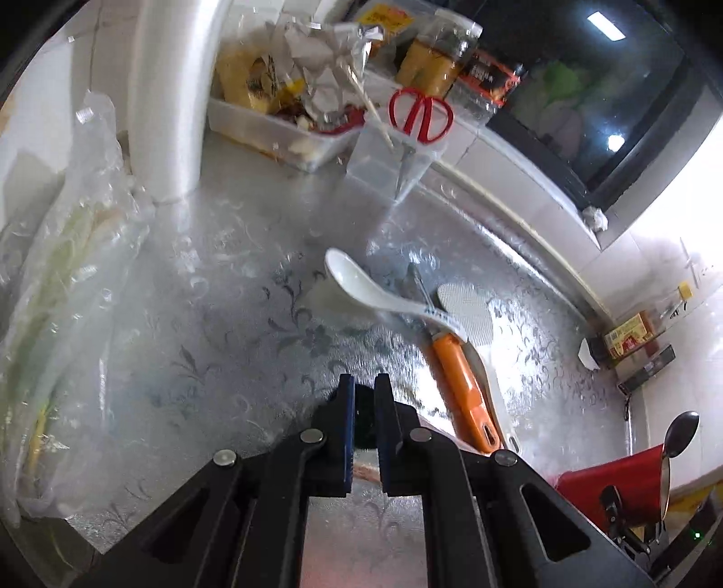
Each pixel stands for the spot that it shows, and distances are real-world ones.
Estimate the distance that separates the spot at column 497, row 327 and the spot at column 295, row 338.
22.7 centimeters.
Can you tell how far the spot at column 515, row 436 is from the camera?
21.8 centimeters.
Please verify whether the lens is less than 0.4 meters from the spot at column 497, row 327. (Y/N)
Y.
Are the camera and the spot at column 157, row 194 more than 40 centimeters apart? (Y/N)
N.
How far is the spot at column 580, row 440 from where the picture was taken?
26.5 centimeters.
